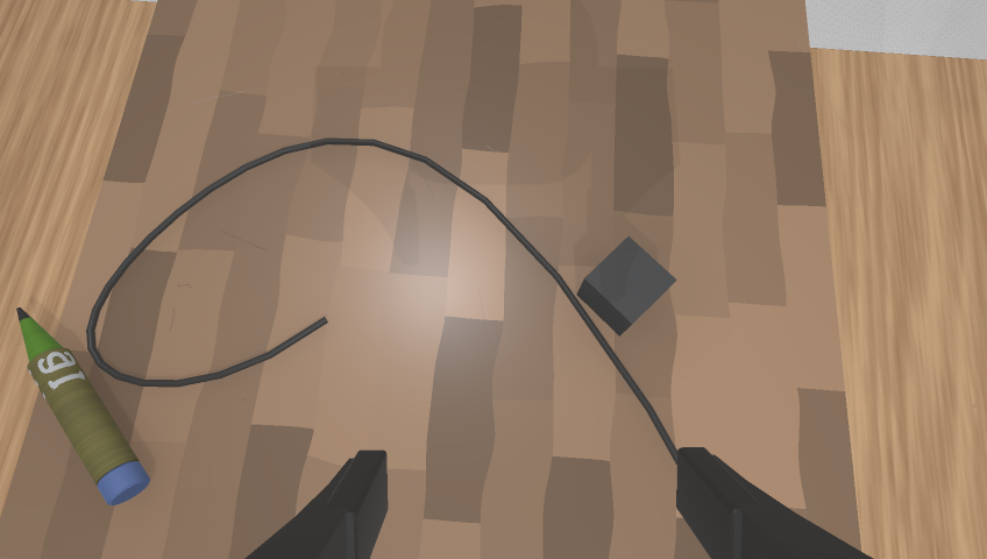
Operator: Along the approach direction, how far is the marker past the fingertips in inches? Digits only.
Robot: 4
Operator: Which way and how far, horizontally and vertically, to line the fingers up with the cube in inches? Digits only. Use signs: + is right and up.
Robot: 2, 1
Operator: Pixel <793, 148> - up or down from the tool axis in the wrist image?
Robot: up
